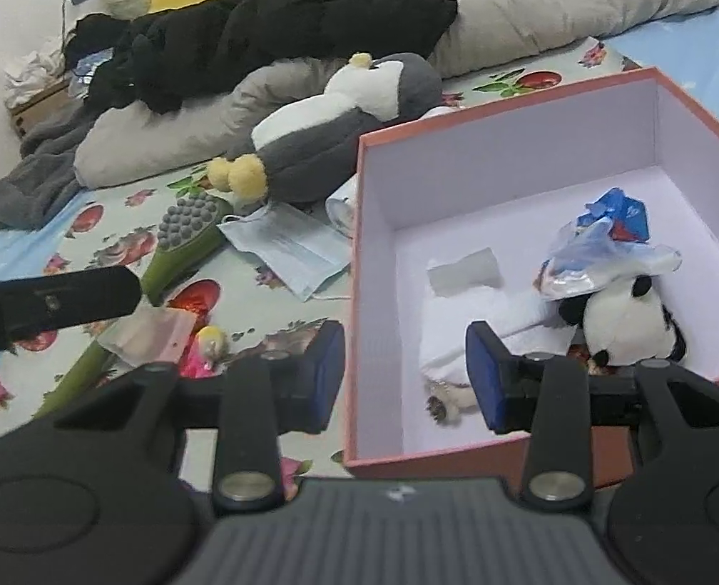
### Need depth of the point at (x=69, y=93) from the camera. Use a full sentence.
The distance between the lens and the point at (x=69, y=93) is 1.566 m.

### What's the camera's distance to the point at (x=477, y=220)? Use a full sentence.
The z-distance from the camera to the point at (x=477, y=220) is 0.532 m.

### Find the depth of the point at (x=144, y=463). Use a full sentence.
The camera is separated from the point at (x=144, y=463) by 0.068 m.

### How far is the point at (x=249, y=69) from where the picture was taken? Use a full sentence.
The distance from the camera to the point at (x=249, y=69) is 0.810 m.

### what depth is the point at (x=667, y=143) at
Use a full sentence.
In camera coordinates, the point at (x=667, y=143) has a depth of 0.452 m.

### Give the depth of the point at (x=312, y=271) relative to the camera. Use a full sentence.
From the lens, the point at (x=312, y=271) is about 0.556 m away.

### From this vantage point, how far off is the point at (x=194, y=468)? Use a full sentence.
The depth of the point at (x=194, y=468) is 0.424 m.

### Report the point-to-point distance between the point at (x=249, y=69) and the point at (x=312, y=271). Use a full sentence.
Between the point at (x=249, y=69) and the point at (x=312, y=271), the distance is 0.446 m.

